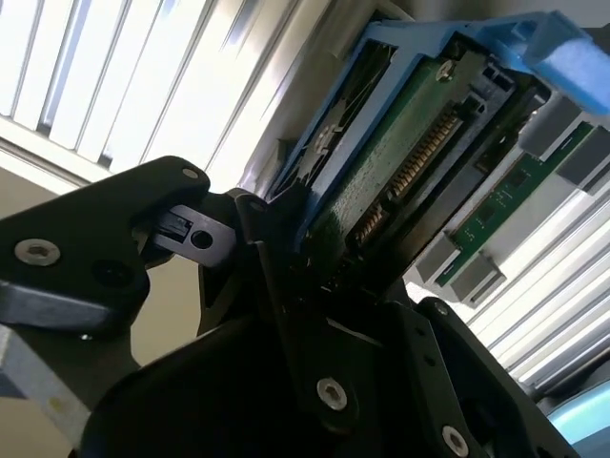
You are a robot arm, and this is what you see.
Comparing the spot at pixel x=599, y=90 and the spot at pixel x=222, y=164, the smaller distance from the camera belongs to the spot at pixel x=599, y=90.
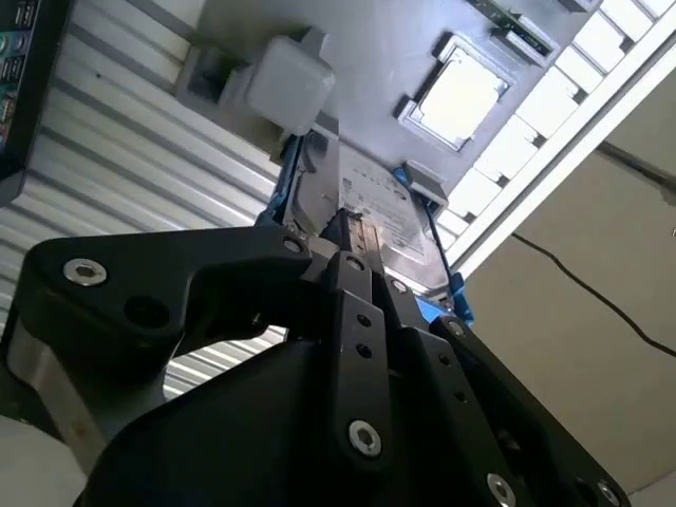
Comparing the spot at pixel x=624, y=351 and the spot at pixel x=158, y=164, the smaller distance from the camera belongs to the spot at pixel x=158, y=164.
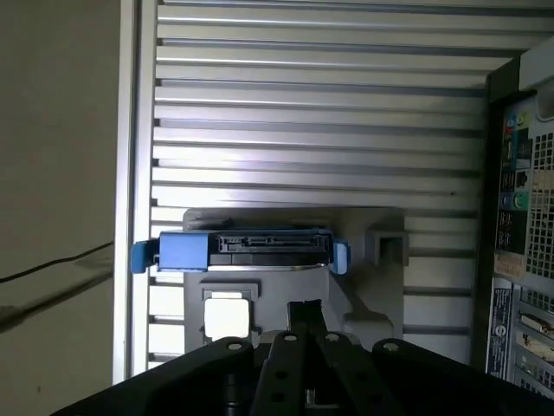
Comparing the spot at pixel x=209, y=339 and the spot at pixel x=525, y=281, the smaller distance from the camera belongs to the spot at pixel x=525, y=281.
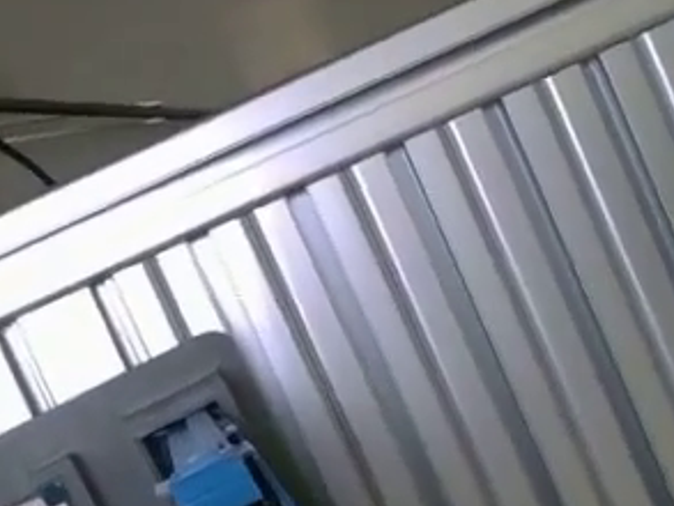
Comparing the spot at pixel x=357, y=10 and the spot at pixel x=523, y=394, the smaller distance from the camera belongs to the spot at pixel x=523, y=394.
